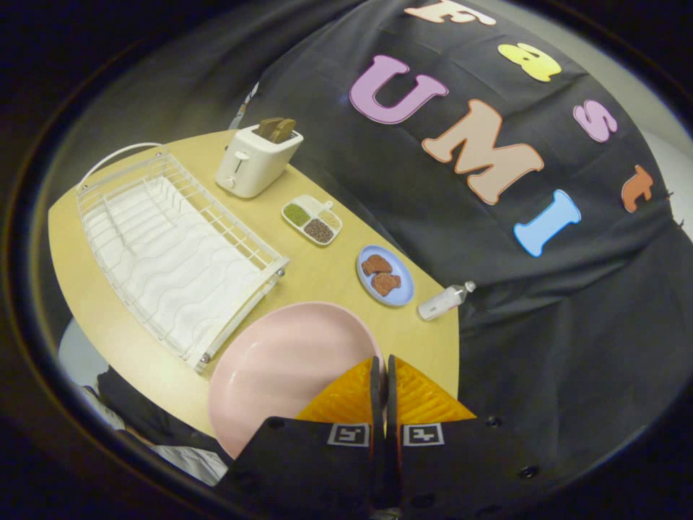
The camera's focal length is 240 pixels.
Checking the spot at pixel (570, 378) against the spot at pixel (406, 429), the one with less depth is the spot at pixel (406, 429).
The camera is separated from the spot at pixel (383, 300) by five hundred sixty-three millimetres.
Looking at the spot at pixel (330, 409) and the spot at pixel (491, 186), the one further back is the spot at pixel (491, 186).
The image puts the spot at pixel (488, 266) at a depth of seven hundred fifty-three millimetres.
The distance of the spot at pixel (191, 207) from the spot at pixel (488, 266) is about nine hundred twenty-nine millimetres.
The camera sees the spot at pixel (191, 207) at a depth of four hundred sixteen millimetres.
